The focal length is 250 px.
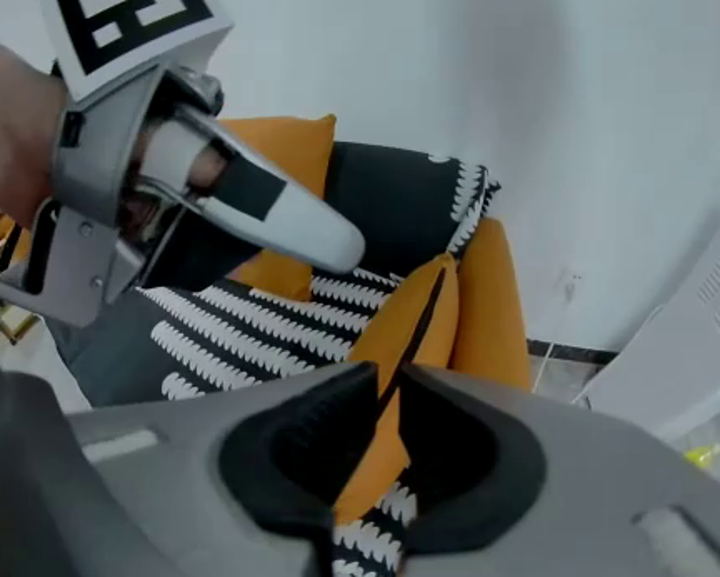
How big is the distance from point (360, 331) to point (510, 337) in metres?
0.266

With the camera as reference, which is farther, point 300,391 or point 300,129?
point 300,129

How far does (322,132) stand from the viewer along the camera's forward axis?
42.5 centimetres

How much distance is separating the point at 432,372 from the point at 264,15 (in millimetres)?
744

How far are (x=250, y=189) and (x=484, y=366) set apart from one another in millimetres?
308

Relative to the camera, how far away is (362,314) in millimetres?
510

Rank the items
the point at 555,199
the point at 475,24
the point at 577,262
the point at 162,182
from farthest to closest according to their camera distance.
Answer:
the point at 577,262
the point at 555,199
the point at 475,24
the point at 162,182

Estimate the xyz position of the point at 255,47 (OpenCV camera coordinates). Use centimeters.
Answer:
(-27.5, -55.9, 42.3)

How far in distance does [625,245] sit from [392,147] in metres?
0.641

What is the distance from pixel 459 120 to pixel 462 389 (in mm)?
516

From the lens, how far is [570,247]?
497 mm

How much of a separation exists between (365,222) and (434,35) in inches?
16.14

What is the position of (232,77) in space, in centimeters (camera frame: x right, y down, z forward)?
(-36.0, -53.5, 49.6)

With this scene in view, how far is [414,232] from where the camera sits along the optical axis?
1.691 feet

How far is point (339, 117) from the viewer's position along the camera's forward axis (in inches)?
19.34

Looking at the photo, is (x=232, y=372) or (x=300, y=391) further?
(x=232, y=372)

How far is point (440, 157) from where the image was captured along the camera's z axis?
1.492ft

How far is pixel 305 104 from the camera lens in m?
0.493

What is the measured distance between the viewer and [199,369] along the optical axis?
43.3 cm

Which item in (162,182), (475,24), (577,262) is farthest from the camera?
(577,262)

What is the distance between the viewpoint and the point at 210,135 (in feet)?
0.240

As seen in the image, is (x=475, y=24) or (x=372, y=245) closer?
(x=475, y=24)

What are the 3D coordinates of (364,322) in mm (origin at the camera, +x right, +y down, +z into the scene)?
(8, 67, 496)
